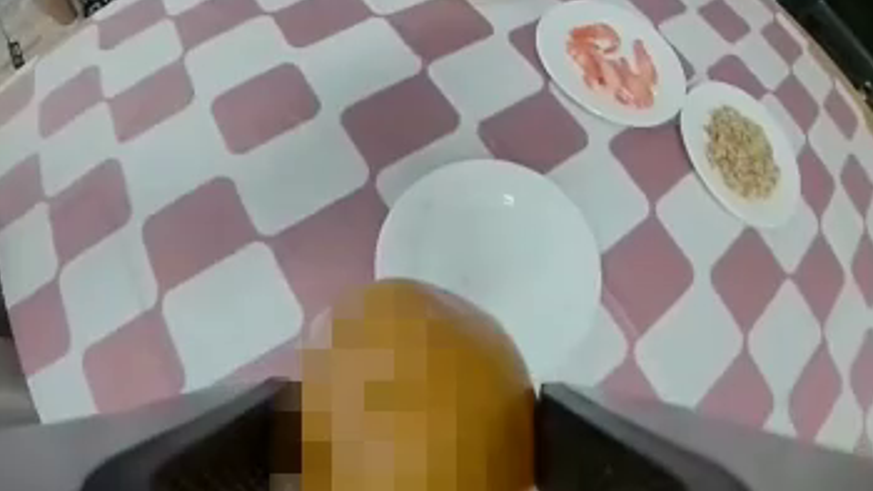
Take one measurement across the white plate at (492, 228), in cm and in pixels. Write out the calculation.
True size ≈ 15.6 cm
Edges: (408, 191), (596, 314)
Size in pixels = √((596 − 408)² + (314 − 191)²) = 225 px
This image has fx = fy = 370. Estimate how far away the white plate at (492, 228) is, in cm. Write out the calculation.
Depth = focal length × true size / size in pixels = 370 × 15.6 / 225 = 25.7 cm
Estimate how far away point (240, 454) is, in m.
0.079
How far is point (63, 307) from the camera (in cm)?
23.4
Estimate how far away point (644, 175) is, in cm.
28.1
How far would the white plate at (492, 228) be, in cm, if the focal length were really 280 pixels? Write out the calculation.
Depth = focal length × true size / size in pixels = 280 × 15.6 / 225 = 19.4 cm
